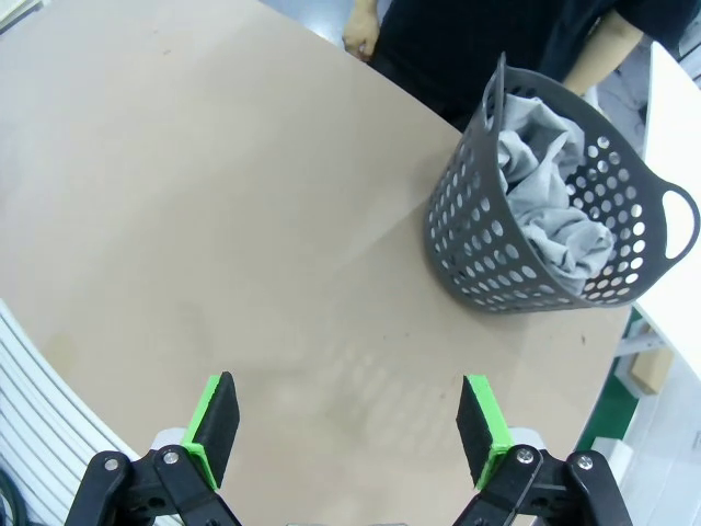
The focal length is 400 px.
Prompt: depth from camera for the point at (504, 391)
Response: 18.0 in

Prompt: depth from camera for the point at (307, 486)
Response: 14.9 in

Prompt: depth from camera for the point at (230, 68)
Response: 19.5 in

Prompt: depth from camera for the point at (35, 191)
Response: 15.3 in

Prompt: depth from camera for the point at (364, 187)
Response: 19.2 in

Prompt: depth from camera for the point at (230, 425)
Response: 4.7 in

